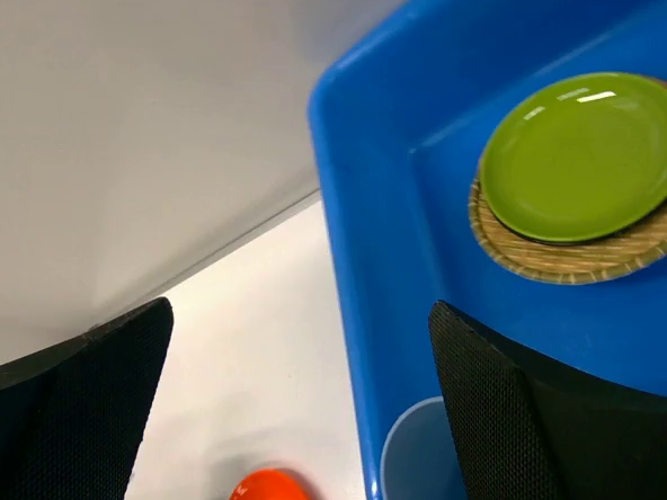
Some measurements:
how far forward must the claw go to be level with the tan woven-look round plate seen at column 613, row 257
Tell me briefly. About 12 centimetres along the axis.
Work out how far the gripper fingertips are from the orange plate seen at column 267, row 497. Tell me briefly. I'd put it at 43 centimetres.
How far would my fingertips travel in a straight line to get to the blue cup? Tell me briefly. I estimate 19 centimetres.
